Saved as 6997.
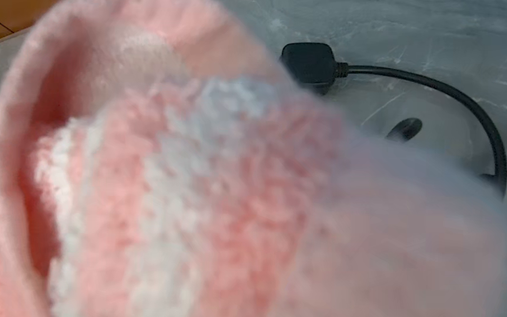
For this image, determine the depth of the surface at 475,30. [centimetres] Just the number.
35.2
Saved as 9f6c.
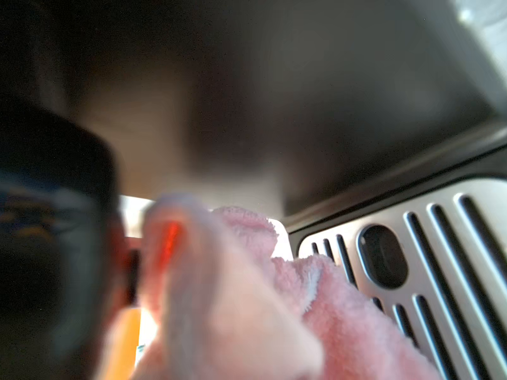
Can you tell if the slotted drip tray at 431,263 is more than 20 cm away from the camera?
Nope
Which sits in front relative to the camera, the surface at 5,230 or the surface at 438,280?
surface at 5,230
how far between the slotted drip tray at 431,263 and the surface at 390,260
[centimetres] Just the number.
1.5
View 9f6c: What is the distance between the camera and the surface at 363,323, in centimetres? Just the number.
7.7
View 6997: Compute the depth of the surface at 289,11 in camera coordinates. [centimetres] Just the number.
40.1
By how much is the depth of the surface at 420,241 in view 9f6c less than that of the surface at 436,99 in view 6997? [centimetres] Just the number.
25.1
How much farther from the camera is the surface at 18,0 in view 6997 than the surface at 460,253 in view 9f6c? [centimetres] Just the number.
39.2
